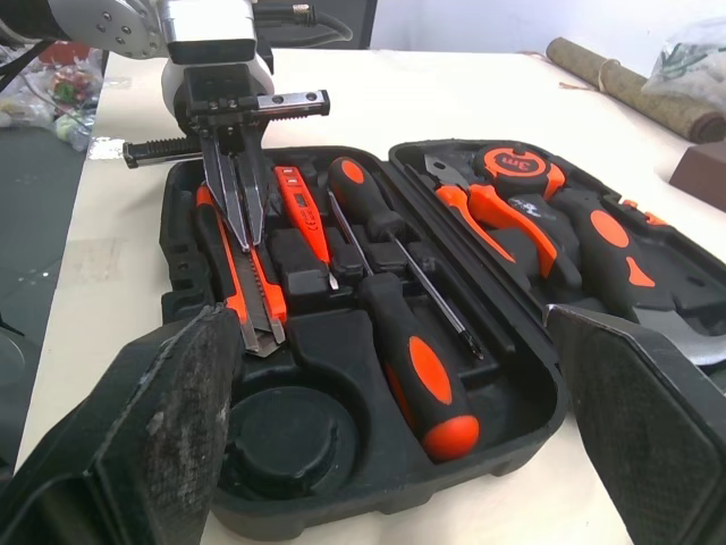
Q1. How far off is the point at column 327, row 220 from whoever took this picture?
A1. 0.278 m

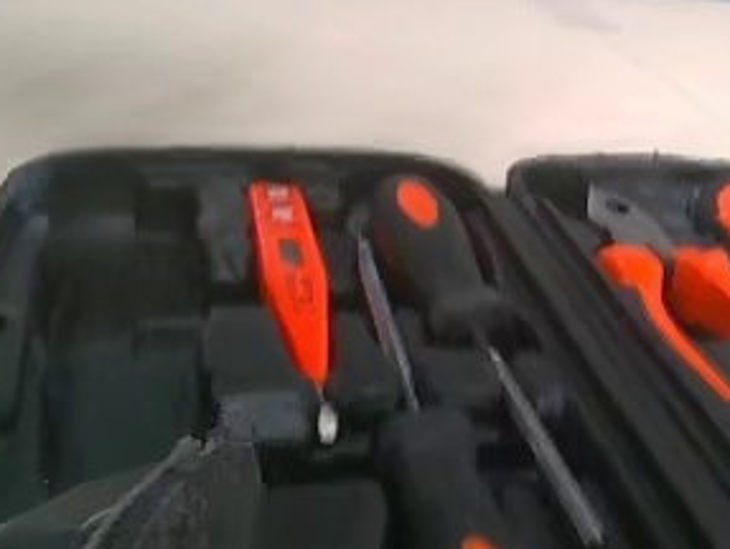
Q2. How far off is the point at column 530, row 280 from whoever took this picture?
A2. 0.284 m

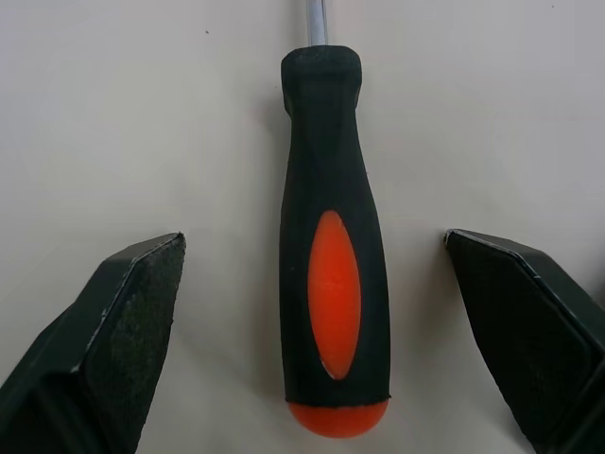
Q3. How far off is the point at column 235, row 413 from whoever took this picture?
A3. 0.093 m

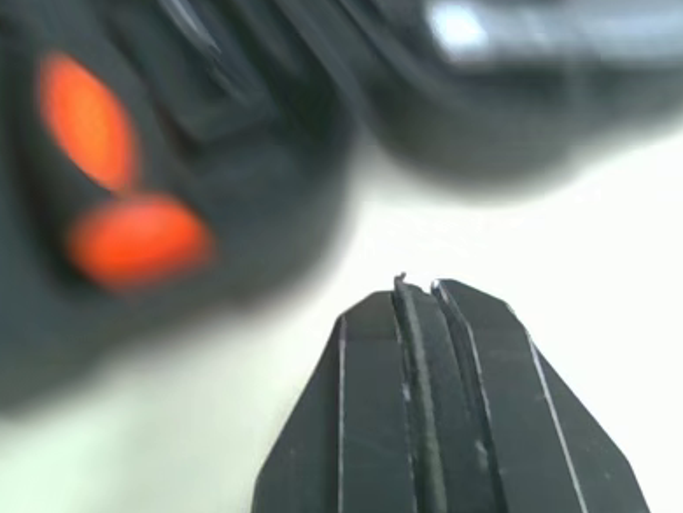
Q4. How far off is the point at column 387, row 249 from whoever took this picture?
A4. 0.153 m

